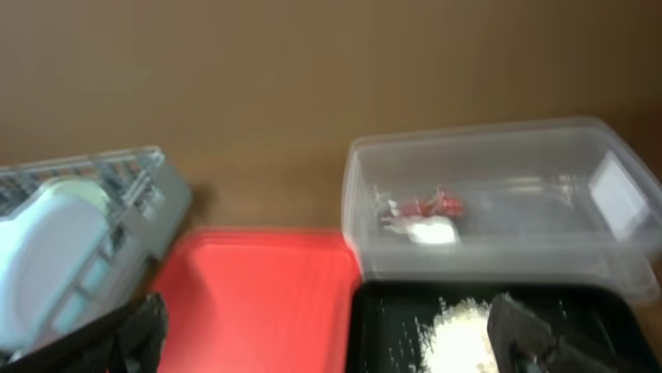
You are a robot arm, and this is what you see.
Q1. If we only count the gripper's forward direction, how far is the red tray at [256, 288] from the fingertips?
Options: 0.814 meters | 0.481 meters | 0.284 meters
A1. 0.284 meters

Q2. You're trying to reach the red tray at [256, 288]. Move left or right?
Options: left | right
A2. left

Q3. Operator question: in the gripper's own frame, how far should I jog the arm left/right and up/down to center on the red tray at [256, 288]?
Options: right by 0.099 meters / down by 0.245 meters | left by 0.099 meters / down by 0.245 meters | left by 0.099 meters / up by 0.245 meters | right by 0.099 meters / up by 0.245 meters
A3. left by 0.099 meters / down by 0.245 meters

